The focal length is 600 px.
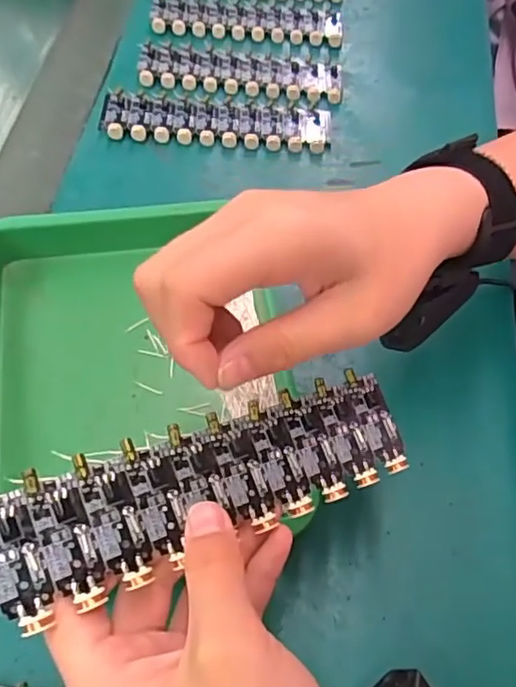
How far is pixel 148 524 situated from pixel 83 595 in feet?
0.095

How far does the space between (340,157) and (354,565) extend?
0.962 feet

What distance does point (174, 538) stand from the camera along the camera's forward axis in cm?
20.5

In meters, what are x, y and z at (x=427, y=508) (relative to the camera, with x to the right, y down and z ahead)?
(0.091, 0.089, 0.307)

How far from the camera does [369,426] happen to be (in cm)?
24.5

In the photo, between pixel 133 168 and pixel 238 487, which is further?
pixel 133 168

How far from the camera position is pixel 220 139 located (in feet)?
1.480

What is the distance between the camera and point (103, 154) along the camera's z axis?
0.446 m

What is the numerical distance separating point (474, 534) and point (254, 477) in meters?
0.149

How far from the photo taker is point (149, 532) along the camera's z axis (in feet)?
0.667

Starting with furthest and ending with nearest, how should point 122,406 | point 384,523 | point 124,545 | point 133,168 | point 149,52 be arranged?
point 149,52 > point 133,168 > point 122,406 > point 384,523 > point 124,545

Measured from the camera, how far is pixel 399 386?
34.5 centimetres

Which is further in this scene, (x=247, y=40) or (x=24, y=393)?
(x=247, y=40)

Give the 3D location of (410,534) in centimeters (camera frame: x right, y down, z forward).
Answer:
(8.0, 10.0, 29.9)

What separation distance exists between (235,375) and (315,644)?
14.8cm

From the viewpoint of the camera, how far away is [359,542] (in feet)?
0.979

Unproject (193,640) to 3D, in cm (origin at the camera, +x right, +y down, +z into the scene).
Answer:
(-1.8, 8.4, 16.6)

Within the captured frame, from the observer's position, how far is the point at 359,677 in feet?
0.860

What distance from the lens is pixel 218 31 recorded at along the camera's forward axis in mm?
517

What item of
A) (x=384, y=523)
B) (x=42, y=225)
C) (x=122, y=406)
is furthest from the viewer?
(x=42, y=225)

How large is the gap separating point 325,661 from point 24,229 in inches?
11.40

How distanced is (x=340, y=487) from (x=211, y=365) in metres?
0.071
